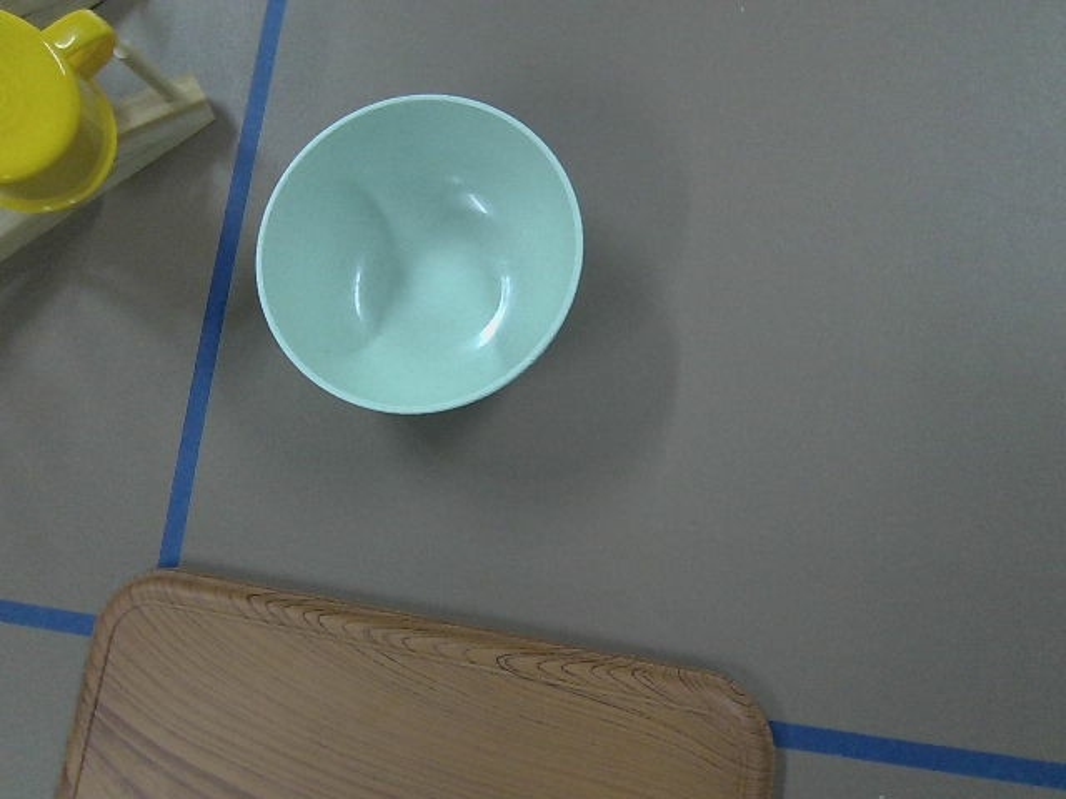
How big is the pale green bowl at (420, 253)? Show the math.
Real span ≈ 13.4 cm
Edges: (257, 253), (582, 253)
Apparent span = 582 - 257 = 325 px
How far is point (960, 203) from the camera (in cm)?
35.0
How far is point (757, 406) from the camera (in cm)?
34.3
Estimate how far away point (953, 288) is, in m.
0.343
